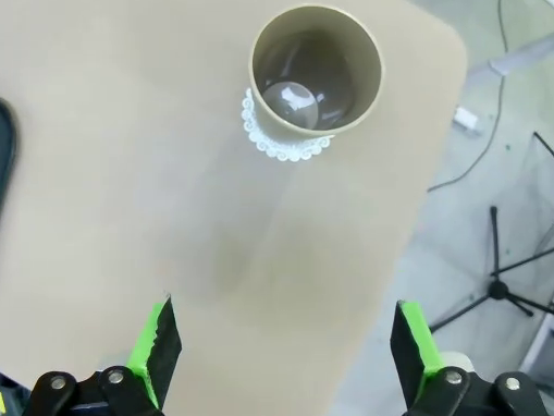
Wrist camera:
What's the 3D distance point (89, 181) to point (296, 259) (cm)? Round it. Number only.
23
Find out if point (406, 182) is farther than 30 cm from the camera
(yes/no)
yes
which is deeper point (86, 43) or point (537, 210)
point (537, 210)
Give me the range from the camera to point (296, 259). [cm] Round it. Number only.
40
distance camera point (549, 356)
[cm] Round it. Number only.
139
